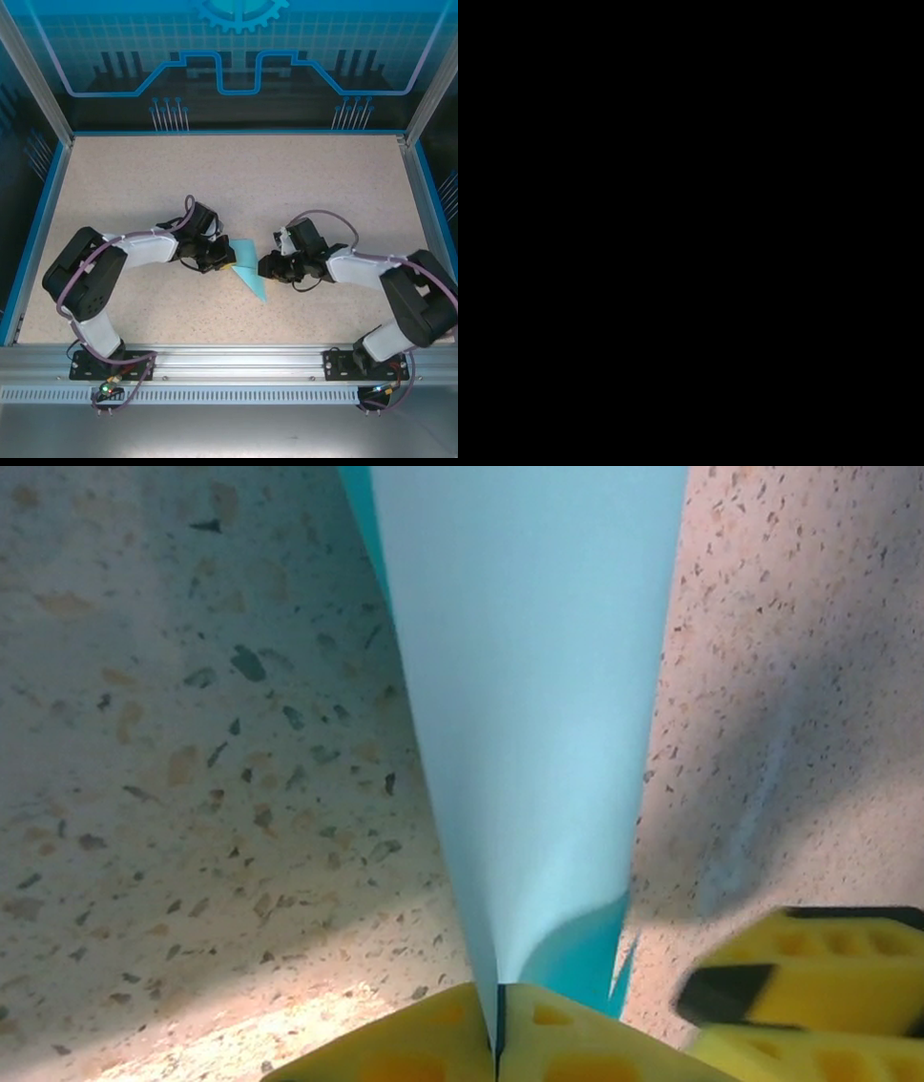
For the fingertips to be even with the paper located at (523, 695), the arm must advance 3.3 cm.
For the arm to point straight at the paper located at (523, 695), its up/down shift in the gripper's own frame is 3.9 cm up.
